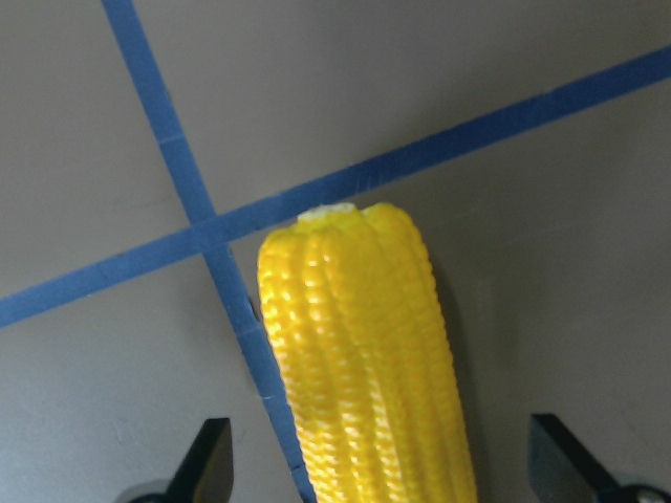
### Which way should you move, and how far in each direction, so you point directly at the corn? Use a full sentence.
To line the gripper up with the corn, it should move 9 mm to the left and 45 mm up.

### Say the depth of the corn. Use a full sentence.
The corn lies at roughly 124 mm from the camera.

